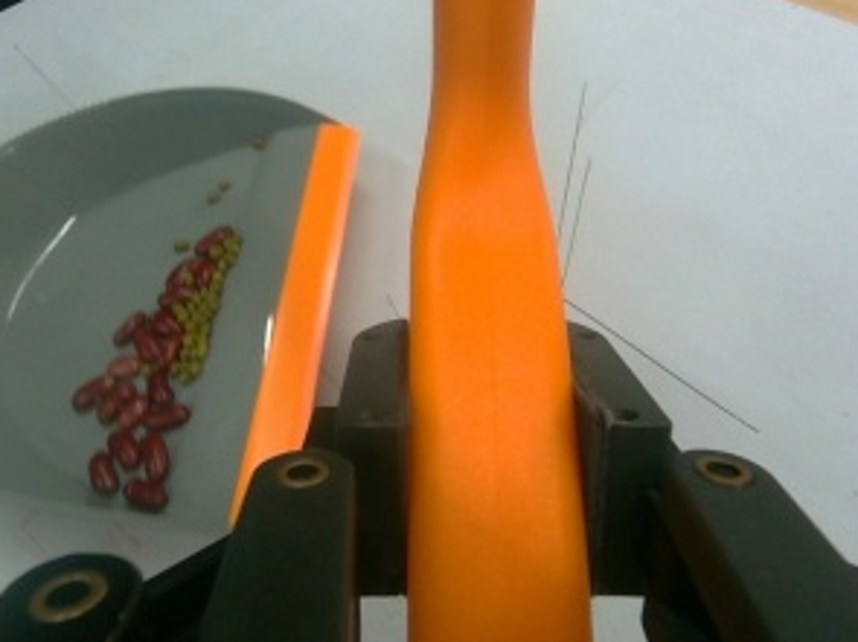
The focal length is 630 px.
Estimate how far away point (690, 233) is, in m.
0.250
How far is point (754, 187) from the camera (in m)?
0.257
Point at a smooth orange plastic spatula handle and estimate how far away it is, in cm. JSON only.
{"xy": [498, 579], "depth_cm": 7.4}
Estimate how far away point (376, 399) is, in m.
0.082
